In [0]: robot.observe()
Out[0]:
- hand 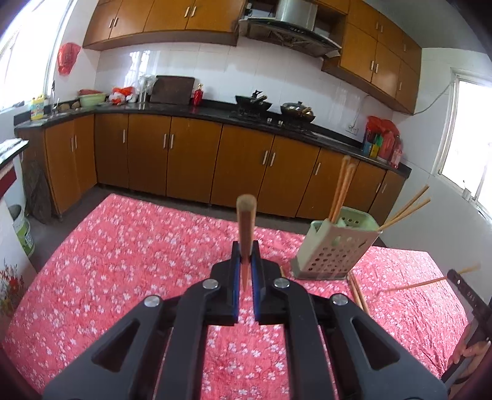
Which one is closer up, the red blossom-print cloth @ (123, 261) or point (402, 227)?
The red blossom-print cloth @ (123, 261).

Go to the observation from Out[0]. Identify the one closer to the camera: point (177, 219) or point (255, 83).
Point (177, 219).

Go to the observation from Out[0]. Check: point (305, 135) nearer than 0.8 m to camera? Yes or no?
No.

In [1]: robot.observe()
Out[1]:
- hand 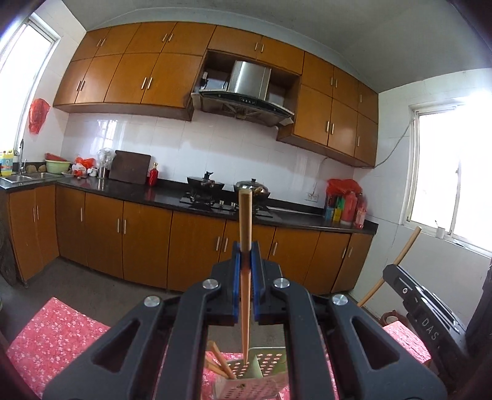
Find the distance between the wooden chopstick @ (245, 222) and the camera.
0.10 m.

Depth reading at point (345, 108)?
1.61 m.

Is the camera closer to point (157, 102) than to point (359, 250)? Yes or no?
Yes.

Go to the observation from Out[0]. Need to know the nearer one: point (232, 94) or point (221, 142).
Point (221, 142).

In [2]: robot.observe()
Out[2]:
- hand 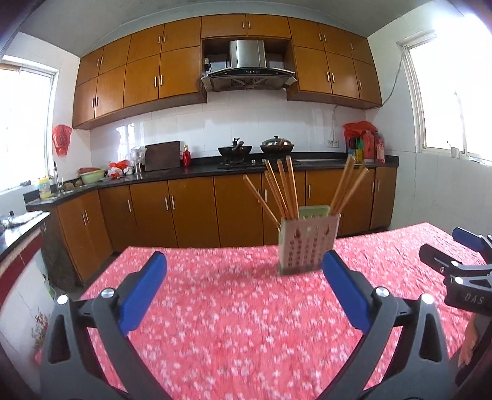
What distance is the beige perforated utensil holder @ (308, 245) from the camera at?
0.40 m.

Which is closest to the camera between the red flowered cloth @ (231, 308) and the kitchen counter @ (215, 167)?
The red flowered cloth.

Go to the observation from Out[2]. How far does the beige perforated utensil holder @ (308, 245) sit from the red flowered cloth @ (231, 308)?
0.21 m.

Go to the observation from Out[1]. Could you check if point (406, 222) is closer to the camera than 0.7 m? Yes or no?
No.

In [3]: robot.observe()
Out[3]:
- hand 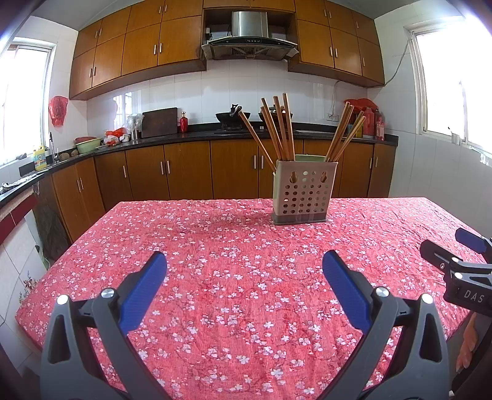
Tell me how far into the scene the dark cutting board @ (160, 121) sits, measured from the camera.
1.76 m.

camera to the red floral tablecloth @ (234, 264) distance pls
0.30 m.

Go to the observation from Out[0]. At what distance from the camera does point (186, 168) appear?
1.42 m.

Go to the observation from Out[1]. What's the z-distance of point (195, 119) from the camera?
1.71 m.

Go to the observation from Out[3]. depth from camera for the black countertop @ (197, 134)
1.55 m.

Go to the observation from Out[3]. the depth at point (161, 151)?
1.40 m.

